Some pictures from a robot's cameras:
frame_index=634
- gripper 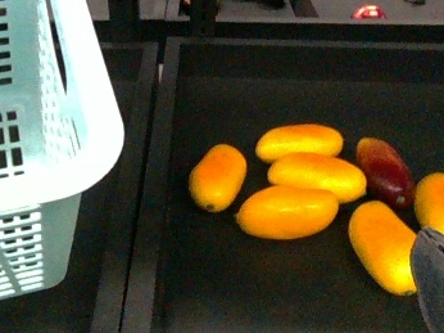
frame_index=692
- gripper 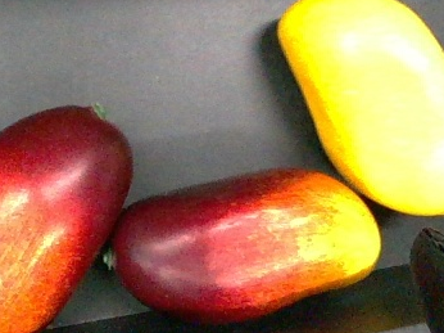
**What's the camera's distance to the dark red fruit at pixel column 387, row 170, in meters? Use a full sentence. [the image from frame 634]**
The dark red fruit at pixel column 387, row 170 has a depth from the camera of 0.647m.

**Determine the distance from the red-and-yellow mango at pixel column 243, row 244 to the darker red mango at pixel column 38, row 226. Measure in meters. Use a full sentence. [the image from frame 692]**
The actual distance between the red-and-yellow mango at pixel column 243, row 244 and the darker red mango at pixel column 38, row 226 is close to 0.081m.

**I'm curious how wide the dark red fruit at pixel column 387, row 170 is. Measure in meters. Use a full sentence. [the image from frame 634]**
From the image, the width of the dark red fruit at pixel column 387, row 170 is estimated at 0.052m.

